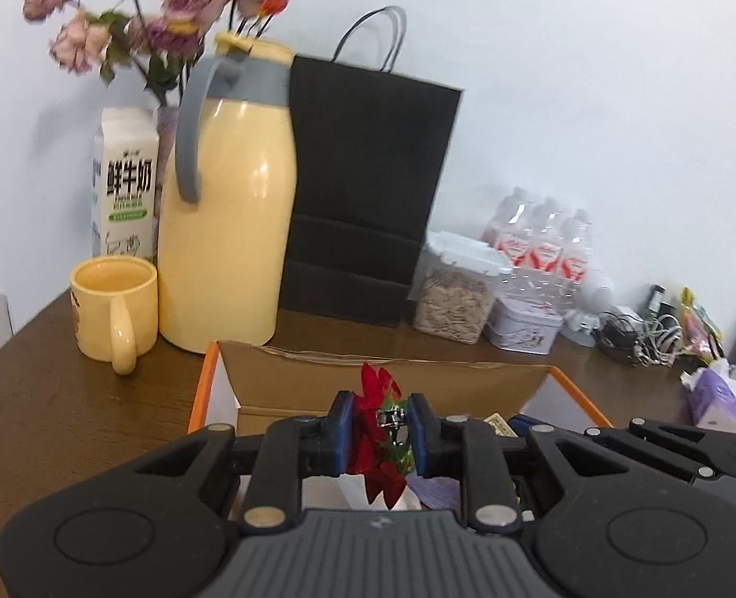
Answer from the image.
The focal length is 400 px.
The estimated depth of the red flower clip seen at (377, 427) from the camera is 5.5 in.
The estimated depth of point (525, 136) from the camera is 22.0 in.
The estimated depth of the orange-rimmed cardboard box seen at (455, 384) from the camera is 13.9 in.
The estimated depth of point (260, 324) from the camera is 16.3 in.
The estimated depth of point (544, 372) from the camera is 14.8 in.
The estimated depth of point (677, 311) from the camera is 26.9 in.
